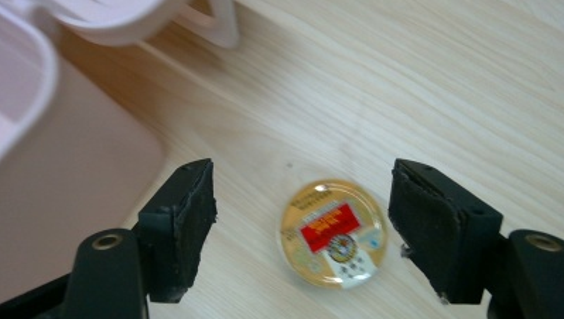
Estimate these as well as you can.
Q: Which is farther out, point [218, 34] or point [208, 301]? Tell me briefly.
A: point [218, 34]
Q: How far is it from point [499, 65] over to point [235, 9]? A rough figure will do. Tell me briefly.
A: Best guess: 22 cm.
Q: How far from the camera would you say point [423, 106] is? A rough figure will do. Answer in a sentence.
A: The camera is 24 cm from point [423, 106].
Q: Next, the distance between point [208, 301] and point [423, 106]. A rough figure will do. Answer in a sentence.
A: It comes to 22 cm.
